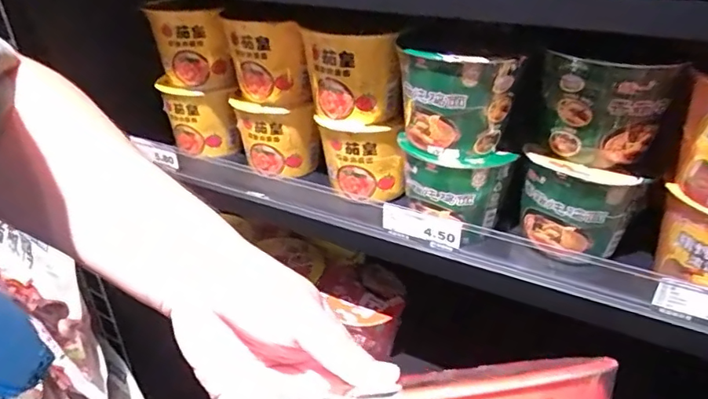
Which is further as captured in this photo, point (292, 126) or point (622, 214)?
point (292, 126)

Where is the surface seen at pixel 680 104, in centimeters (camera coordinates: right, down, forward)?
(28.5, -8.3, 44.6)

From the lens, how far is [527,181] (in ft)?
1.767

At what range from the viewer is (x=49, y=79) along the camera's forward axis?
376 millimetres

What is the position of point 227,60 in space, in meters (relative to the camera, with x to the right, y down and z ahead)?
(-0.178, -0.196, 0.718)

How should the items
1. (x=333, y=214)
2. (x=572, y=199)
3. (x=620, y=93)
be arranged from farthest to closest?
(x=333, y=214), (x=572, y=199), (x=620, y=93)

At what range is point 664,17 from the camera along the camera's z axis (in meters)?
0.356

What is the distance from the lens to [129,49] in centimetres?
72.7

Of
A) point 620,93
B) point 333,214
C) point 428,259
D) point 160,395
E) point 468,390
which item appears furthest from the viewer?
point 160,395

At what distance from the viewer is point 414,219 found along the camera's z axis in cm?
57.0

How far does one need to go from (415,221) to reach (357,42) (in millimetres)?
201

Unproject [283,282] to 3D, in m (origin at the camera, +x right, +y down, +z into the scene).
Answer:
(-0.039, 0.046, 0.284)

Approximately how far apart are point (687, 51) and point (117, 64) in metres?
0.690

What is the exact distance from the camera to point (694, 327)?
0.462 m

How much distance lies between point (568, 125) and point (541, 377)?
0.375 m

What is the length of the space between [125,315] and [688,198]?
102.0 centimetres

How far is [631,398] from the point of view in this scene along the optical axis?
60.0 centimetres

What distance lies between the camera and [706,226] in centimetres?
43.6

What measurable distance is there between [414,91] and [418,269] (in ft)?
0.670

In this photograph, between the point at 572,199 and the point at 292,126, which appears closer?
the point at 572,199

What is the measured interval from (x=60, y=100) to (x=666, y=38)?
0.436 m

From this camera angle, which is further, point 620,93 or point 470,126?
point 470,126

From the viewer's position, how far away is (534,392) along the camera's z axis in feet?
0.546
